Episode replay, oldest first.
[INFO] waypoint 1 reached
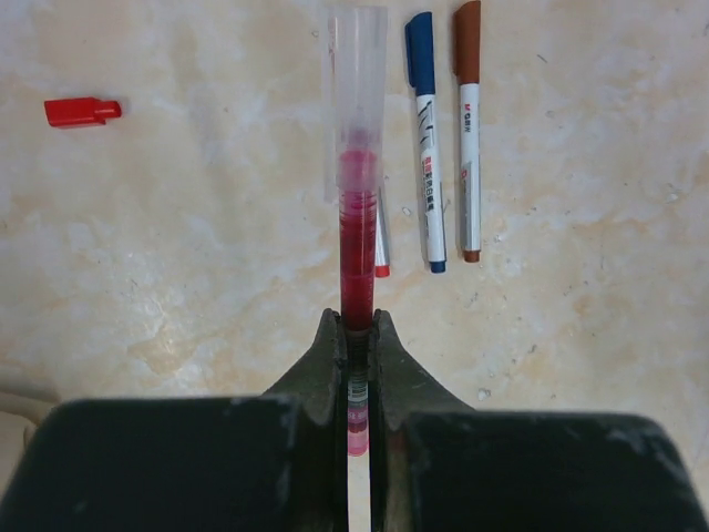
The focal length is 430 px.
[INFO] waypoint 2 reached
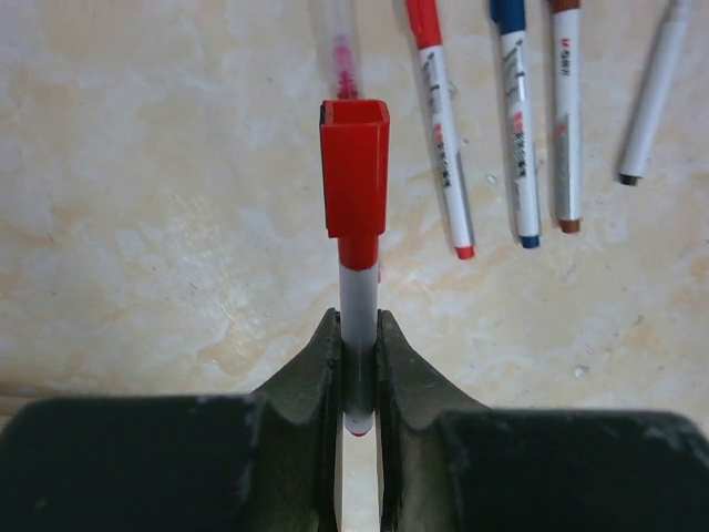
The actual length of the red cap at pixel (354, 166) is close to 32mm.
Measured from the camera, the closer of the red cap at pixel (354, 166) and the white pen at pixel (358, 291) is the red cap.
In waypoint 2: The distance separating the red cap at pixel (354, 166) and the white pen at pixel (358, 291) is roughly 31mm.
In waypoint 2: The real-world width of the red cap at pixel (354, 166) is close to 11mm.
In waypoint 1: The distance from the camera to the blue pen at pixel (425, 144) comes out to 239mm.
